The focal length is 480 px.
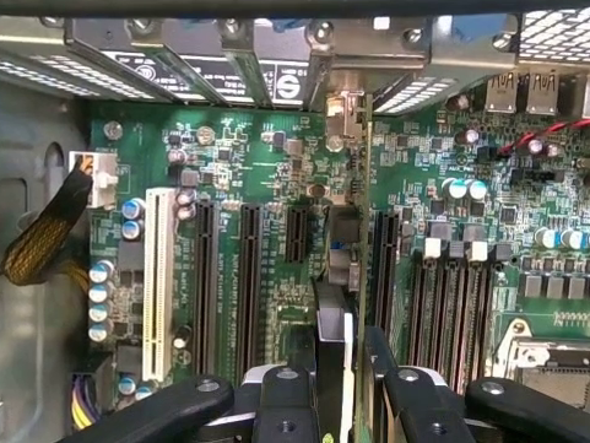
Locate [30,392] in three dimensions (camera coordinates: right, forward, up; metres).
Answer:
(-0.107, 0.195, -0.069)

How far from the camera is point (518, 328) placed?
22.8cm

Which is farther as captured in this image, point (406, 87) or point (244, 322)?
point (244, 322)

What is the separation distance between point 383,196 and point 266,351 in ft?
0.30

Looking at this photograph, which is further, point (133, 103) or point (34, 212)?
point (133, 103)

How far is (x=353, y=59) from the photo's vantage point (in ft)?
0.37

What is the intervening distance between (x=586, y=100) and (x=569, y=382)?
13.3 centimetres

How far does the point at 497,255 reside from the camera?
0.21 m

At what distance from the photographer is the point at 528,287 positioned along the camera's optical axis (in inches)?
8.76

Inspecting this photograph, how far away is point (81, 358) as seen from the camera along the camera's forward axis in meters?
0.24

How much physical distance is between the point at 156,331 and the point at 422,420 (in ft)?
0.51

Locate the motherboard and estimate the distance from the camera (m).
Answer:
(498, 222), 0.223 m

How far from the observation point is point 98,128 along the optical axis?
8.60 inches

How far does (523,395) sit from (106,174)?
176mm

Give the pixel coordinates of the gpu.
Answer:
(335,331)

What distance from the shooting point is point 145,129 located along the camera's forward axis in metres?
0.22

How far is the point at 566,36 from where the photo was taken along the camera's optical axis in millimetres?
141

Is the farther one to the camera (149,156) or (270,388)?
(149,156)

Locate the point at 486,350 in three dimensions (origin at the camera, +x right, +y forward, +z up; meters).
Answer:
(0.090, 0.227, -0.061)
